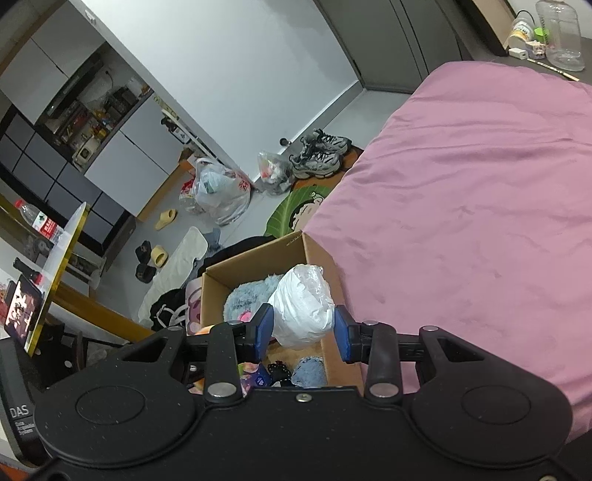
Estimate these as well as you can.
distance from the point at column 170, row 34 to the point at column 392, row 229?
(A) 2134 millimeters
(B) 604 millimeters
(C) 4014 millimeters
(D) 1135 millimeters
D
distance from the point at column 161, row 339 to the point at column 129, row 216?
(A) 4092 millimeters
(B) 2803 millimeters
B
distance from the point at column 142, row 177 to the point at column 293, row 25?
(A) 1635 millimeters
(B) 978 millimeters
A
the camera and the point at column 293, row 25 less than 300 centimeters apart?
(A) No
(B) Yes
B
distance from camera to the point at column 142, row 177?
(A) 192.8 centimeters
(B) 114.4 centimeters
A
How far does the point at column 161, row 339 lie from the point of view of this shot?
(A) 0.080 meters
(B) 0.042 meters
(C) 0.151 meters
A
